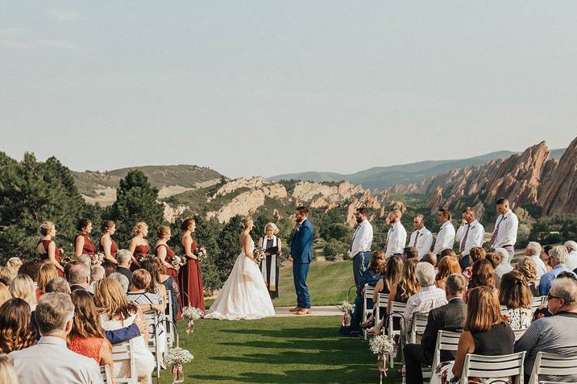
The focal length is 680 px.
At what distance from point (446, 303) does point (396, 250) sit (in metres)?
7.20

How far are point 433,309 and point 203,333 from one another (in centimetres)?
662

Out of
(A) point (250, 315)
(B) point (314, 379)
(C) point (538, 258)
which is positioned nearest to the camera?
(B) point (314, 379)

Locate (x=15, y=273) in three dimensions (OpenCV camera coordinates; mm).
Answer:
(-4021, 1200, 9858)

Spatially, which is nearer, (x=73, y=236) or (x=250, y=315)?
(x=250, y=315)

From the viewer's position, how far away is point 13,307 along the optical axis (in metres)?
5.66

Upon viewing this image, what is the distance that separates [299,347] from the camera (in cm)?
1209

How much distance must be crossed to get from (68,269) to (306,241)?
677cm

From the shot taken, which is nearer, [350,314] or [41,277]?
[41,277]

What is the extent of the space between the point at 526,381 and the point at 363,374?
325 cm

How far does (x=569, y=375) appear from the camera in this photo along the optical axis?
22.2ft

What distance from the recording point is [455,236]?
16.6 m

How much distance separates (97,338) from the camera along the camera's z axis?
6264 mm

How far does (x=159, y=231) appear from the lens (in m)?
13.5

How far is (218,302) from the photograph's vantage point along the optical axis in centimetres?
1564

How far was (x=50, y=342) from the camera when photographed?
4.97 m

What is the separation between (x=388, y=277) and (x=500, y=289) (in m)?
2.43

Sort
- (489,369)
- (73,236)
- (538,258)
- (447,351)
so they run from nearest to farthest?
1. (489,369)
2. (447,351)
3. (538,258)
4. (73,236)

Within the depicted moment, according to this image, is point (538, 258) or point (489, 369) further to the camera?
point (538, 258)

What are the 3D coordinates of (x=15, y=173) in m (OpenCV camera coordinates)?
(-22.86, -1.55, 56.17)

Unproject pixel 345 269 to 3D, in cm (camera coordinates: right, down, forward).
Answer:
(314, 429, 3779)

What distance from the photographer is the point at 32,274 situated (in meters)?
9.54

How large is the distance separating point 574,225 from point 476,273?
155 feet
